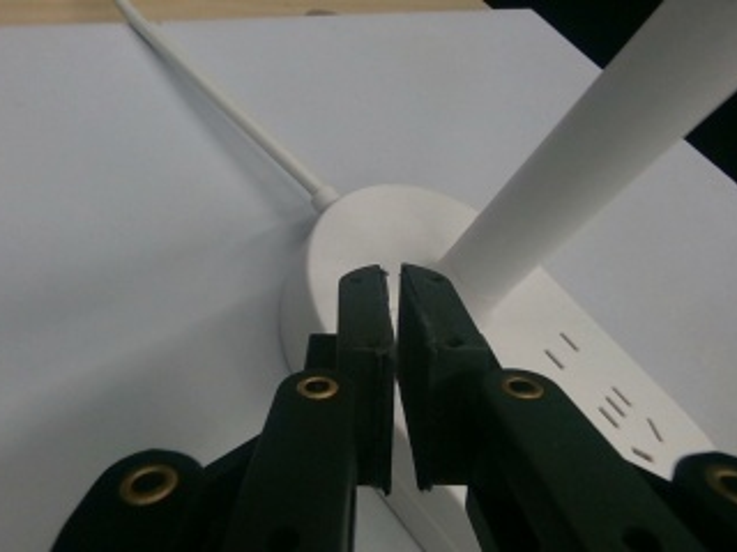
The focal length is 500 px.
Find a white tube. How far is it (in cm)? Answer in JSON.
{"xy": [703, 44], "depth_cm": 9.0}
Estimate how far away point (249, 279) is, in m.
0.174
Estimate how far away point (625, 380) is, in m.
0.173
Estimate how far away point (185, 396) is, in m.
0.142
